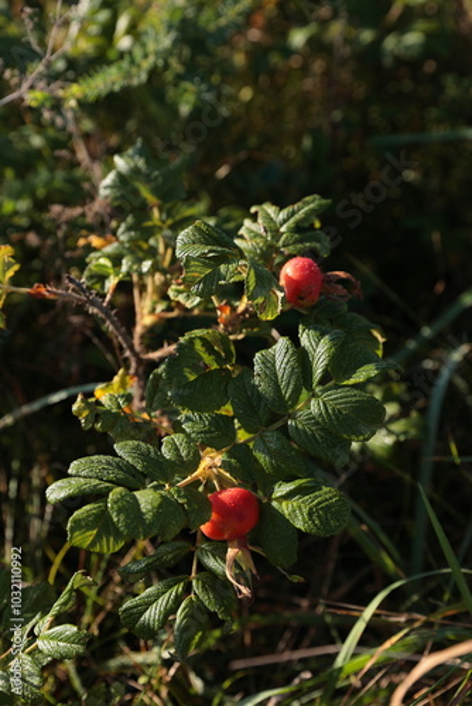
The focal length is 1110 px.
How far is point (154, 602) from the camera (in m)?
0.431
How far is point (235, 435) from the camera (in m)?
0.448
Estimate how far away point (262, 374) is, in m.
0.443
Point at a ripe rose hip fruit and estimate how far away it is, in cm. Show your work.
Pixel: (231, 514)
Opposite edges: (209, 538), (252, 493)
Size in the image = sqrt((252 - 209)^2 + (538 - 493)^2) = 62 px
Actual size: about 2.4 cm
Depth = focal length * actual size / size in the image = 1110 * 2.4 / 62 = 43.0 cm
